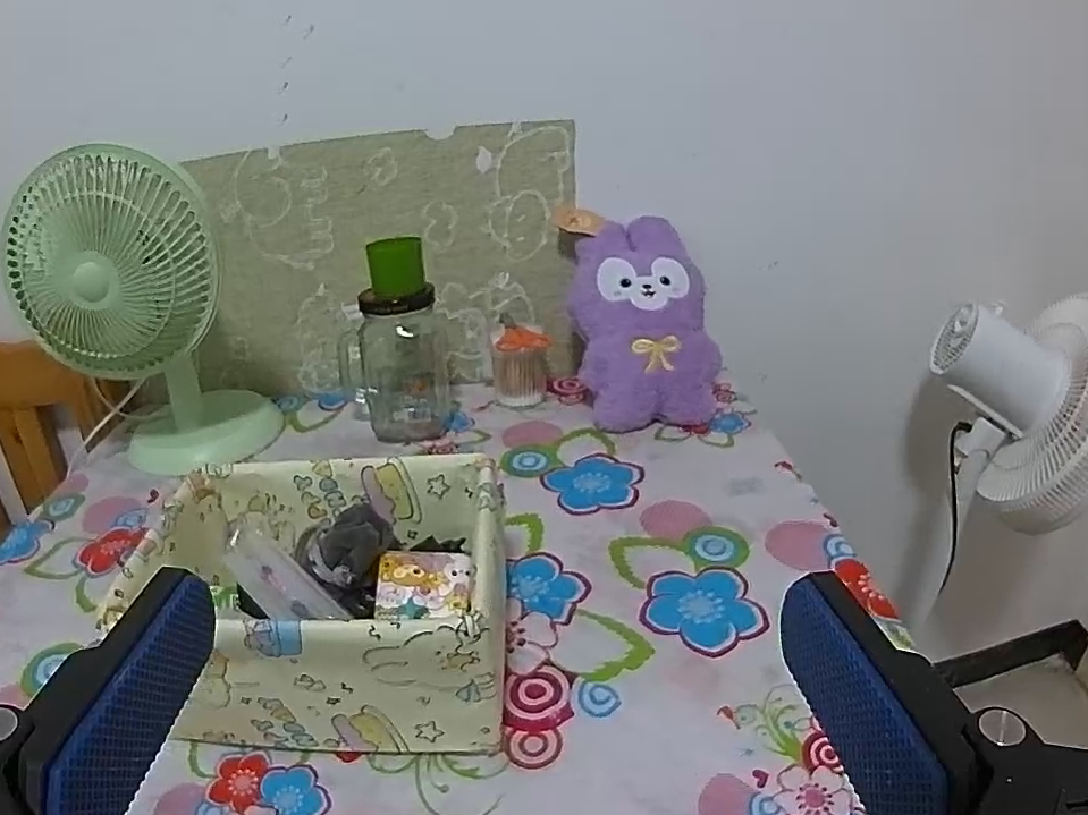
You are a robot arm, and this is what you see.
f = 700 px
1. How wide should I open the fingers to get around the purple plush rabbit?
My estimate is 4.7 in.
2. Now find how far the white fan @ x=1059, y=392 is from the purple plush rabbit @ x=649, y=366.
approx 18.8 in
